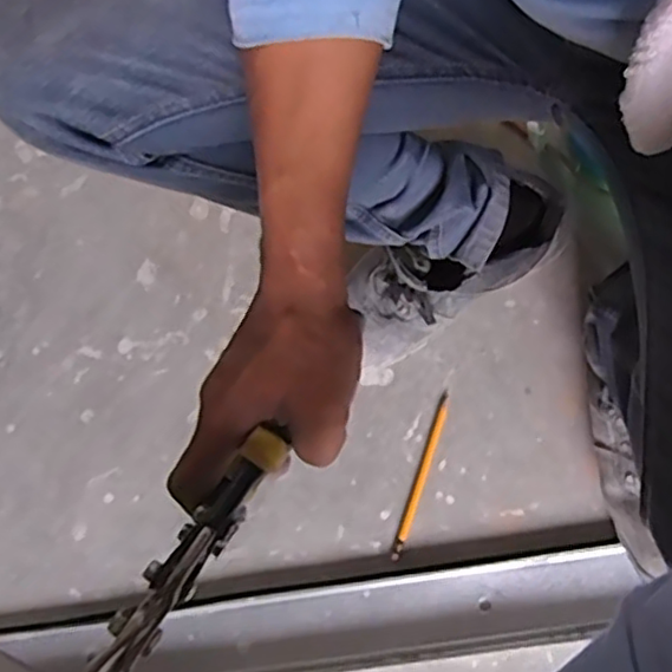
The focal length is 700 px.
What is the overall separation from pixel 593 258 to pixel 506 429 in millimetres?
205

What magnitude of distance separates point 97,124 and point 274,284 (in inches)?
5.90

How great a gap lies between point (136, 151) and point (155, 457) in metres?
0.43

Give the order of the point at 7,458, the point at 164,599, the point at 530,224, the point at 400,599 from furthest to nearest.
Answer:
1. the point at 7,458
2. the point at 400,599
3. the point at 530,224
4. the point at 164,599

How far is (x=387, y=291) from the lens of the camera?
2.271 ft

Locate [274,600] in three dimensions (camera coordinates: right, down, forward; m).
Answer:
(-0.053, 0.254, 0.741)

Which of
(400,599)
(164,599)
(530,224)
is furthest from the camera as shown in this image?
(400,599)

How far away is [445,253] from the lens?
0.62 meters

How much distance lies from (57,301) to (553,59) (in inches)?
25.41

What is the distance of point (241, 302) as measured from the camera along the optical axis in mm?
816

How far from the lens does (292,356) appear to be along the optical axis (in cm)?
36.3

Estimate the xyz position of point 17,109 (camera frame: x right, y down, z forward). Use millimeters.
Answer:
(-176, -130, 422)

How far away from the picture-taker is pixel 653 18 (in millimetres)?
236

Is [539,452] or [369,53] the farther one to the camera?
[539,452]

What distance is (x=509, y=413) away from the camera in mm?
710

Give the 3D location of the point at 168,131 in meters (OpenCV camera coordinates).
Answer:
(-0.098, -0.124, 0.434)

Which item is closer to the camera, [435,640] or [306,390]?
[306,390]

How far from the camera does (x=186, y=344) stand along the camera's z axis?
0.82 metres

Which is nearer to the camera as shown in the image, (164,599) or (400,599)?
(164,599)

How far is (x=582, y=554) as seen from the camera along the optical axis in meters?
0.67

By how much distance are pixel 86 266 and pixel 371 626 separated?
50.0 cm

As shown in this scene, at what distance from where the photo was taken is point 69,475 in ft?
2.69

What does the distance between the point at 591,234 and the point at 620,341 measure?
0.815ft
